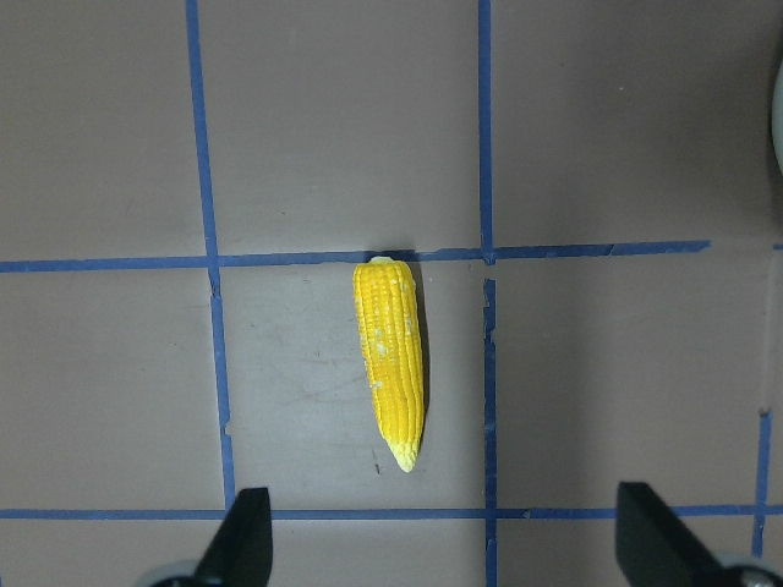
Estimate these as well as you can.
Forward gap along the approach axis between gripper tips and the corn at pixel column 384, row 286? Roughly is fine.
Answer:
Looks like 29 cm.
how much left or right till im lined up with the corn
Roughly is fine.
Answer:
2 cm left to line up with the corn.
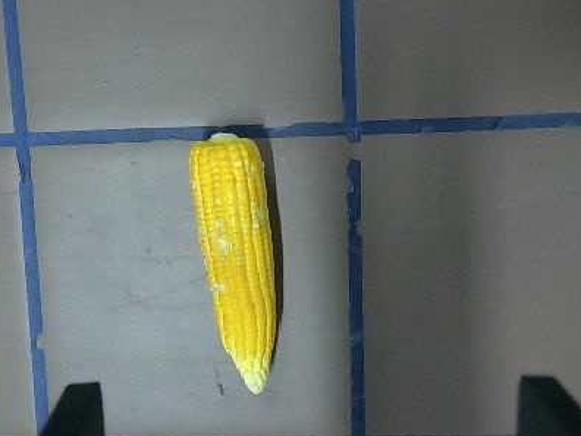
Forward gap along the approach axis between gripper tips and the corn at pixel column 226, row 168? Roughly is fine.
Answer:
Looks like 29 cm.
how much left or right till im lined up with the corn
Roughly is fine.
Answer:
3 cm left to line up with the corn.
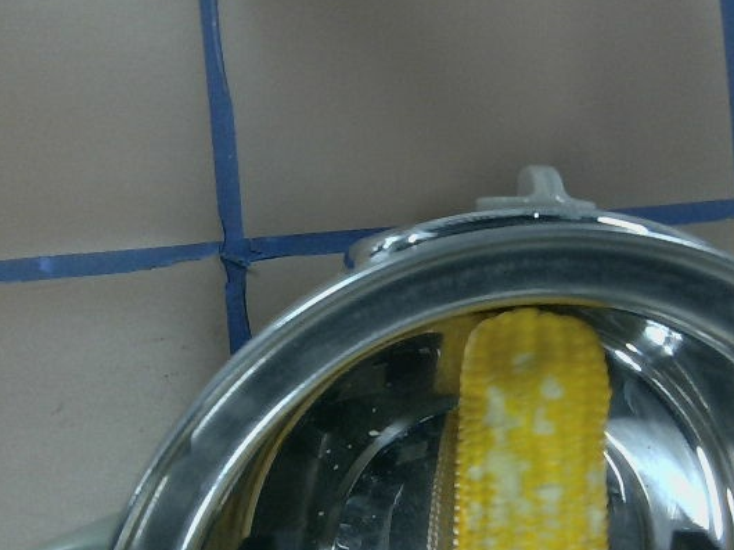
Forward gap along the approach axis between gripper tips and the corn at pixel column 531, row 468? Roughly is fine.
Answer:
Looks like 5 cm.
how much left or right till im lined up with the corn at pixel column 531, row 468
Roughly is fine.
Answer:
2 cm right to line up with the corn at pixel column 531, row 468.
